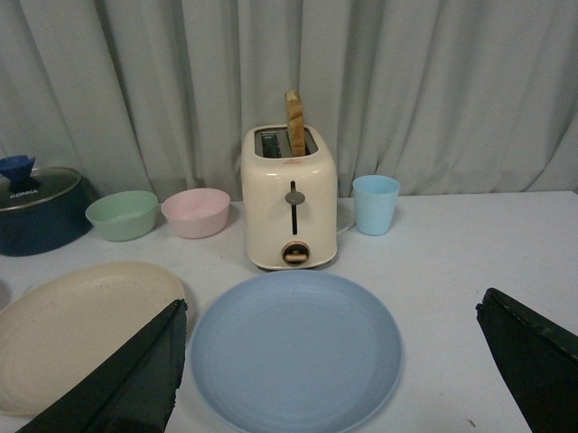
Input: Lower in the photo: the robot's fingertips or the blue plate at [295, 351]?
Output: the blue plate at [295, 351]
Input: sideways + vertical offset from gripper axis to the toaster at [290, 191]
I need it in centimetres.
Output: left 0.8, then down 12.7
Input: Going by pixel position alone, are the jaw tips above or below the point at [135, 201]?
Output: below
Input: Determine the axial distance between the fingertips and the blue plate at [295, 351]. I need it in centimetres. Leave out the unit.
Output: 19.5
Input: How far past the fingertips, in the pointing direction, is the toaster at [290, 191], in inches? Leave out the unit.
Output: 13.3
